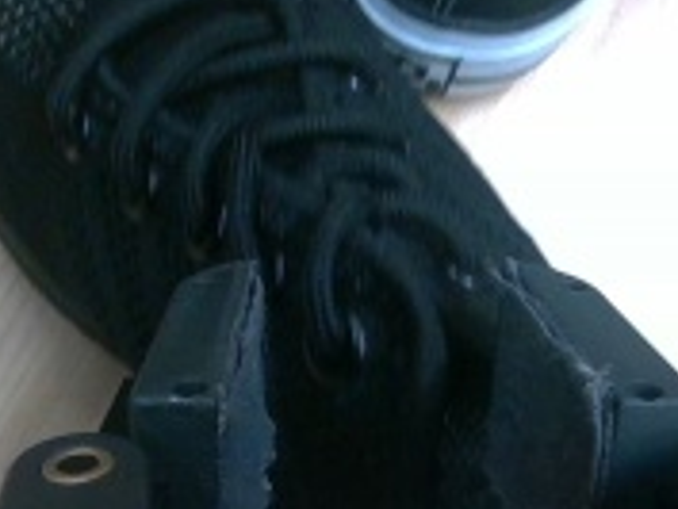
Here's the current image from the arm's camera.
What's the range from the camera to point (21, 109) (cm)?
Depth: 16.4cm.

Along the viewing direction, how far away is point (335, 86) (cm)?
It's roughly 15.2cm from the lens.

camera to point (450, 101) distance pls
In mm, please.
236mm, roughly.

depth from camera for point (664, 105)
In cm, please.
That's 24.6cm.

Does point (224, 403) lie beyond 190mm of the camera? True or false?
False.

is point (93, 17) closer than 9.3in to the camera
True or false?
True.

